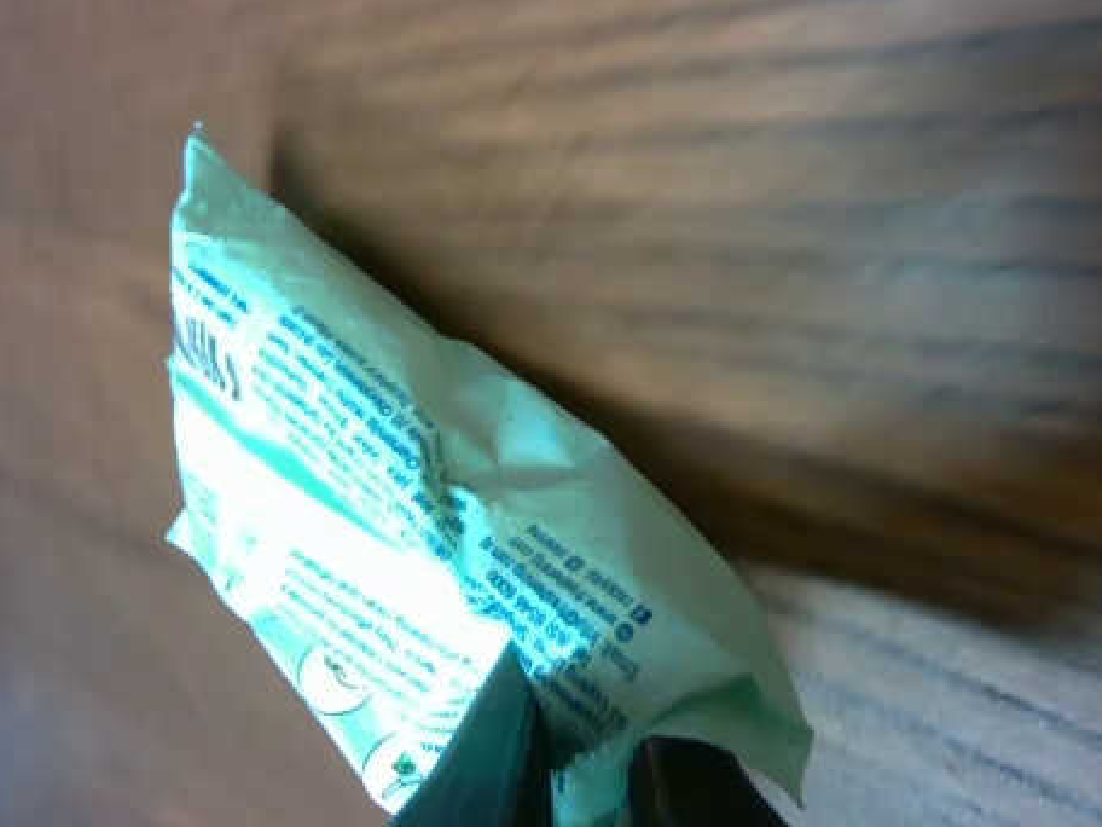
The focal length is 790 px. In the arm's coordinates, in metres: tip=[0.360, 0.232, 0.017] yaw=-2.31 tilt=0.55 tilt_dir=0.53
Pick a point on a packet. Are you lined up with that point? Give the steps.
Packet: at (419, 525)
Spot straight below the gripper: (677, 581)
Error right in the picture ≈ -0.019 m
Error up in the picture ≈ 0.018 m
Picture right, in the arm's axes = (cos(yaw), sin(yaw)) = (cos(-2.31), sin(-2.31)) = (-0.674, -0.739)
Picture up, in the arm's axes = (-sin(yaw), cos(yaw)) = (0.739, -0.674)
Move = error right × picture right + error up × picture up = -0.019 × (-0.674, -0.739) + 0.018 × (0.739, -0.674) = (0.026, 0.002) m
New position = tip + move = (0.360, 0.232) + (0.026, 0.002) = (0.386, 0.234) m
Length of the move = √(0.026² + 0.002²) = 0.026 m
Lined up (within 0.02 m)? 0.026 ≥ 0.02, so no
